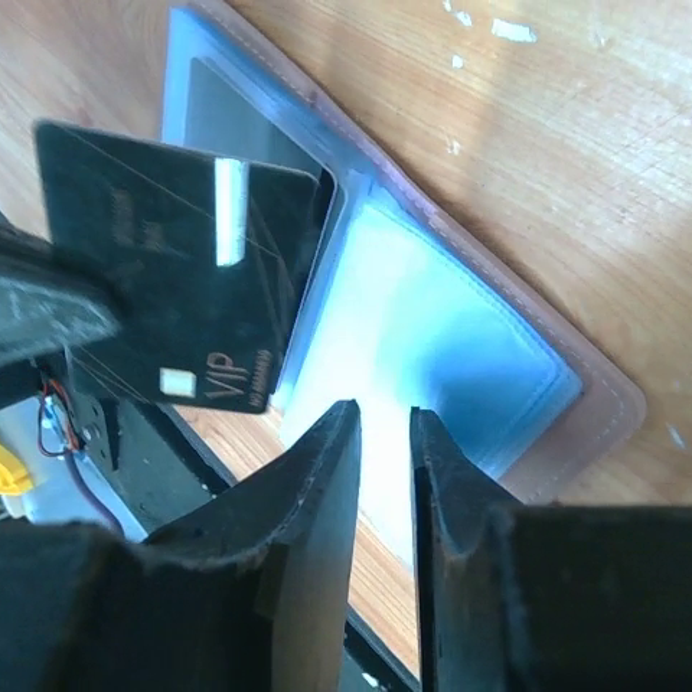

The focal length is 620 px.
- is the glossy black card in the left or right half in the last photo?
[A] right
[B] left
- B
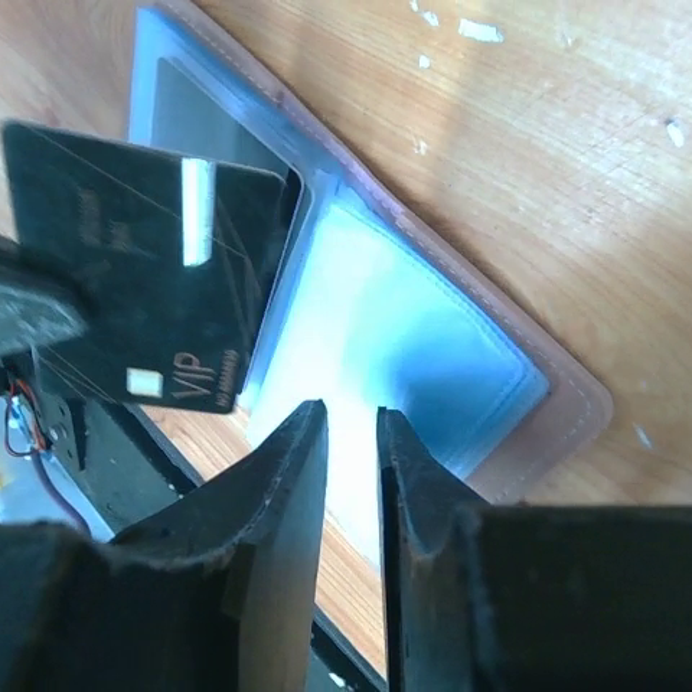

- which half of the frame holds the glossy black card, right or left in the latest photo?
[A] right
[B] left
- B
